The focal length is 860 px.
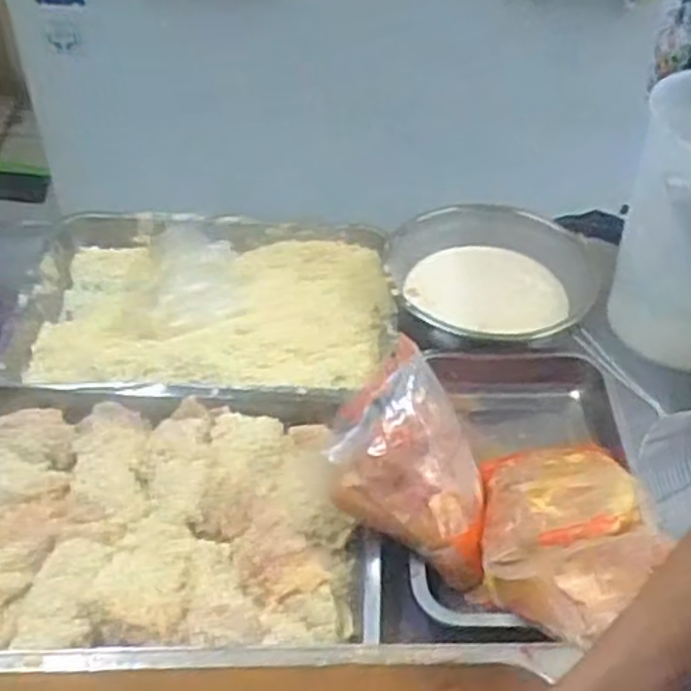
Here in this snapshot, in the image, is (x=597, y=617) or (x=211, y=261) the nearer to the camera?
(x=597, y=617)

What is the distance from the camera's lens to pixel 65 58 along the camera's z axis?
2064mm

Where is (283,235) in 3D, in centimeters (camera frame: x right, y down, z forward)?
(-7.0, -12.7, 101.6)

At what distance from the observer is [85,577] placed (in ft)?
2.248

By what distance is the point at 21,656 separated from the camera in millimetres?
522

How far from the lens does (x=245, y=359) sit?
2.794 feet

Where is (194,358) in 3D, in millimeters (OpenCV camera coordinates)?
(-142, 13, 845)

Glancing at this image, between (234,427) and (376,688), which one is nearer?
(376,688)

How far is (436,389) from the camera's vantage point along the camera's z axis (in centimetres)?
71.4

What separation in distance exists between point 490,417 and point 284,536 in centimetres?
26.7

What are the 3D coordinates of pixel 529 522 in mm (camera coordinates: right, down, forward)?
(148, 142, 676)

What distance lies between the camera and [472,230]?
0.989m

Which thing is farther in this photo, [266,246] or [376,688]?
[266,246]

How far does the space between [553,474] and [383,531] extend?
0.522 ft

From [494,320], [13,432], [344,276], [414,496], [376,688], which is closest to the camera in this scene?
[376,688]

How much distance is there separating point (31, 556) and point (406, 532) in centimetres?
29.7

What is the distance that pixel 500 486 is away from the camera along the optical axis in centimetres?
73.8

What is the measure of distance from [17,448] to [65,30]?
145.3 centimetres

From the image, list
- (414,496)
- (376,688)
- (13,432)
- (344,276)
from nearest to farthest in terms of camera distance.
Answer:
(376,688)
(414,496)
(13,432)
(344,276)

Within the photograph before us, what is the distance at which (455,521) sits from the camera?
27.19 inches

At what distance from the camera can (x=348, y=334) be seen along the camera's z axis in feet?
2.989

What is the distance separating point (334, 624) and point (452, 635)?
0.306ft

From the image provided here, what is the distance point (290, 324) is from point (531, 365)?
0.830 ft
